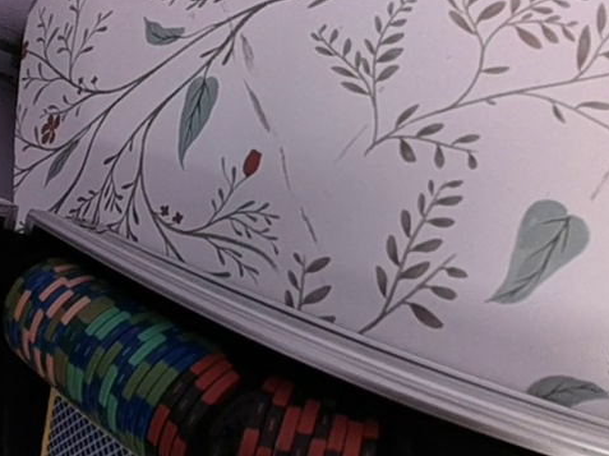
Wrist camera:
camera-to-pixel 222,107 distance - 0.14 m.
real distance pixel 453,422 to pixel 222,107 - 0.12 m.
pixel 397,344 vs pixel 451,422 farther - Pixel 397,344.
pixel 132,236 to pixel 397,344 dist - 0.10 m.
